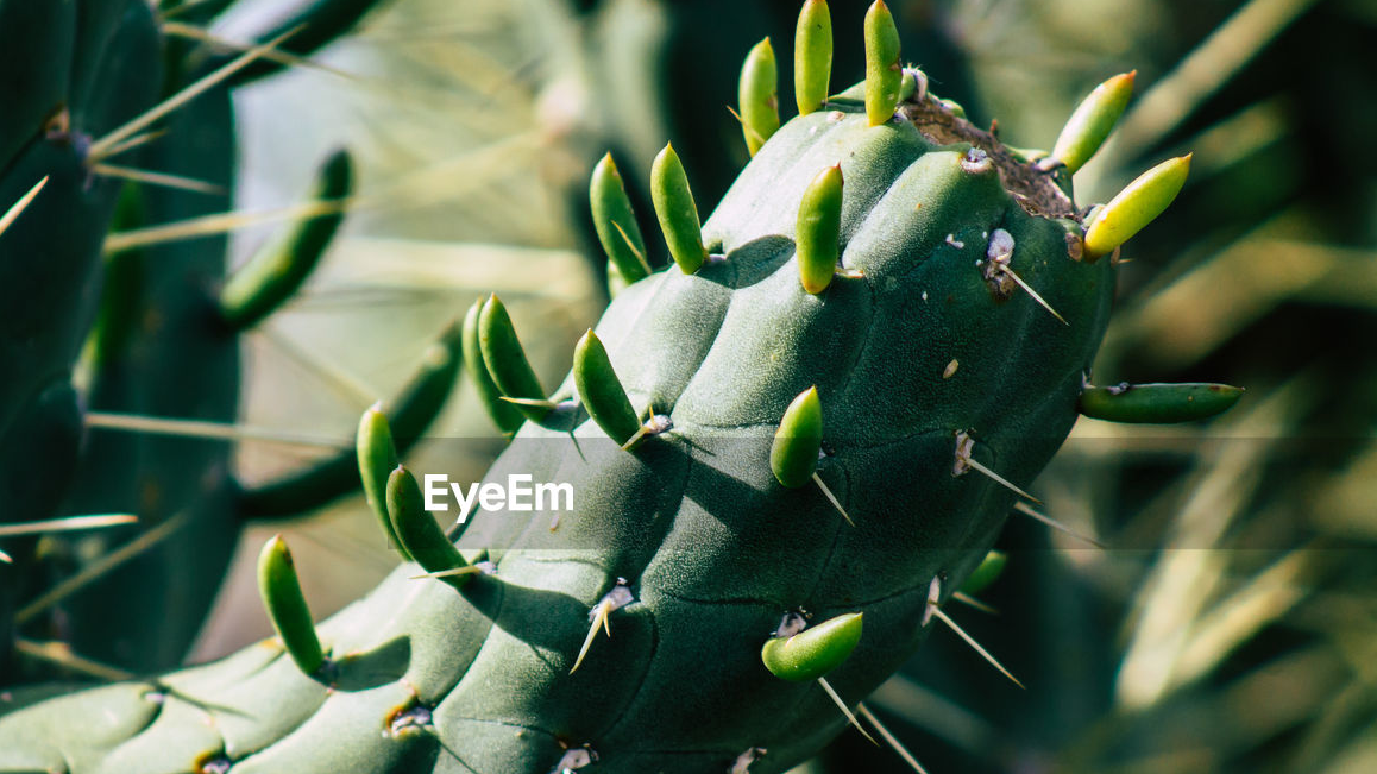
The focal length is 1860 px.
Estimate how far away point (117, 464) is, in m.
0.225
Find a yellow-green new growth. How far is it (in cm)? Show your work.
Location: (377, 467)
Endpoints: (370, 408), (407, 559)
Apparent span = √((407 - 370)² + (559 - 408)²) = 155 px
Actual span ≈ 1.3 cm
Distance = focal length × actual span / apparent span = 1860 × 1.3 / 155 = 15.6 cm
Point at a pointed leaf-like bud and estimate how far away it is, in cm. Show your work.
Location: (1157, 402)
Endpoints: (1076, 404), (1239, 398)
Apparent span = √((1239 - 1076)² + (404 - 398)²) = 163 px
Actual span ≈ 1.4 cm
Distance = focal length × actual span / apparent span = 1860 × 1.4 / 163 = 16.0 cm
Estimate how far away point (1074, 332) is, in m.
0.152
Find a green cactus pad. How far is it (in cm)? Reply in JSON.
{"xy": [633, 553], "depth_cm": 15.6}
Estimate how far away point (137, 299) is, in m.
0.233
